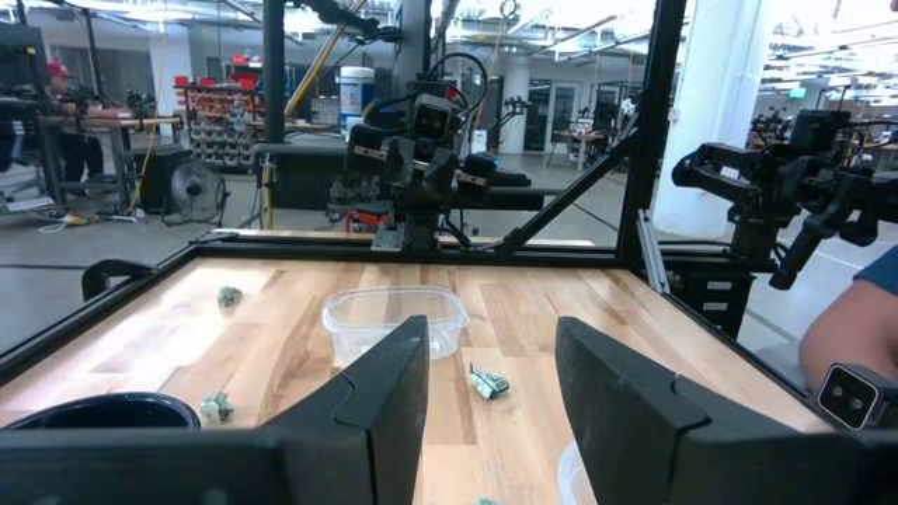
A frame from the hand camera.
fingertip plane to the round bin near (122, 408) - 12.5 cm
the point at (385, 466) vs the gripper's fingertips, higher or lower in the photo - Lower
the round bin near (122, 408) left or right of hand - Left
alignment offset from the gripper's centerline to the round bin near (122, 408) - 20.9 cm left and 12.2 cm down
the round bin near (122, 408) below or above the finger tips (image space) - Below
